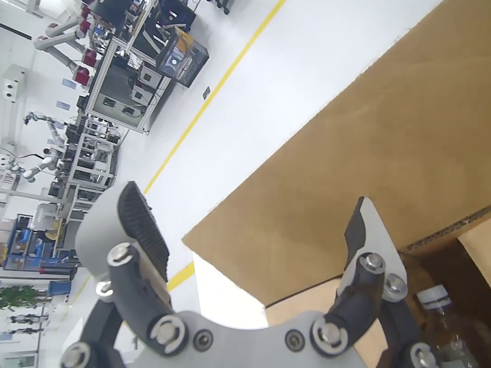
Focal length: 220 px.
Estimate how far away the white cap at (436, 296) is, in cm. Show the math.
True size ≈ 2.9 cm
Endpoints: (421, 302), (447, 292)
Size in the image = √((447 − 421)² + (302 − 292)²) = 28 px
Distance = focal length × true size / size in the image = 220 × 2.9 / 28 = 22.8 cm
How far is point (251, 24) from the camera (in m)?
1.901
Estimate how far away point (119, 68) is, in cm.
301.1
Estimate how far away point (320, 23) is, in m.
1.314
